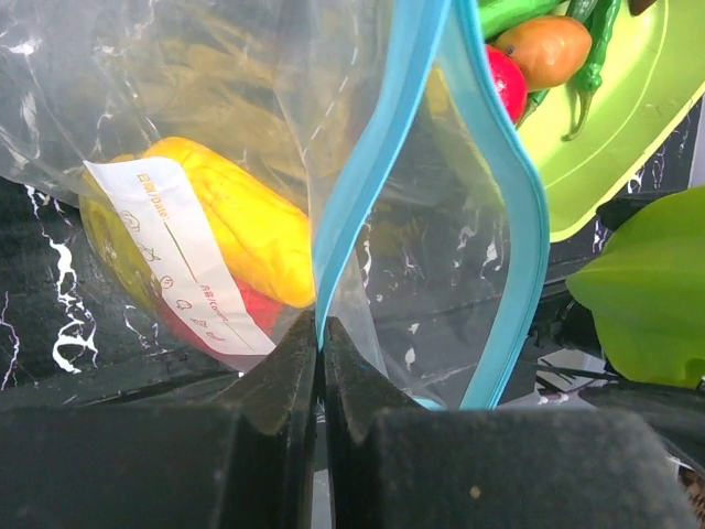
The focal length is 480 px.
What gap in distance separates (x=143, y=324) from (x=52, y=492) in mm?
326

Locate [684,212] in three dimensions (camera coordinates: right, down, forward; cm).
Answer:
(8.9, -1.4, 13.2)

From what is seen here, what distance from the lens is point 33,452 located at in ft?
0.098

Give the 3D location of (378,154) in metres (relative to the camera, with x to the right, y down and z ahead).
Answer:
(0.006, -0.026, 0.112)

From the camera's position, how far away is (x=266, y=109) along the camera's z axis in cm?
34.4

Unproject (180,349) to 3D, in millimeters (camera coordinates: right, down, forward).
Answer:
(-128, 63, 345)

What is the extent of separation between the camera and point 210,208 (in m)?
0.239

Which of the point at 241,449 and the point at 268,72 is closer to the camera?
the point at 241,449

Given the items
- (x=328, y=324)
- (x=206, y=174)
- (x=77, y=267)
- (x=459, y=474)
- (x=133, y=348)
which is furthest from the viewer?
(x=133, y=348)

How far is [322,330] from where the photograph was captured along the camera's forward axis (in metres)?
0.116

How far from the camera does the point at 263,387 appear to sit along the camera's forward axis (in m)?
0.087

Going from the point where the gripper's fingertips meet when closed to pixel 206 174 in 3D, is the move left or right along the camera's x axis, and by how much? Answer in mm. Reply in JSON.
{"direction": "left", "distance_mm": 65}

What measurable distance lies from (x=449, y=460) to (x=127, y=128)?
12.53 inches

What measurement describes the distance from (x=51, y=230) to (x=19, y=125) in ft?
0.209

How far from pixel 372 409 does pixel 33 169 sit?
28.8 centimetres

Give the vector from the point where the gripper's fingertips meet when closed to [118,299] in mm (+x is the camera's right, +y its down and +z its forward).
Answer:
(-148, 4, 165)

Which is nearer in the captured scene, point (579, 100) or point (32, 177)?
point (32, 177)

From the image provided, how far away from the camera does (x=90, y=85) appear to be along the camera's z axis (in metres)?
0.279

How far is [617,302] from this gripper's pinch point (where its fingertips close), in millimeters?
87

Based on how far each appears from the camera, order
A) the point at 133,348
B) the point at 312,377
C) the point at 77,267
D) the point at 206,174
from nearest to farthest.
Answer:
the point at 312,377 → the point at 206,174 → the point at 77,267 → the point at 133,348

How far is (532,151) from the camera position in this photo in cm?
47.7

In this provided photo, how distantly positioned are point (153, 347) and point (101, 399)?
5.0 cm

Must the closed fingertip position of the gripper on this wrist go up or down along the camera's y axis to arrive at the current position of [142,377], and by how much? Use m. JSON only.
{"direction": "down", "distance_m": 0.062}

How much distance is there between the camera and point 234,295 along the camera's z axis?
24.5 centimetres

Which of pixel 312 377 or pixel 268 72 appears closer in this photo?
pixel 312 377

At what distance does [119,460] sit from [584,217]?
444mm

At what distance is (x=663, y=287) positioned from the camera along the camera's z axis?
12.2 centimetres
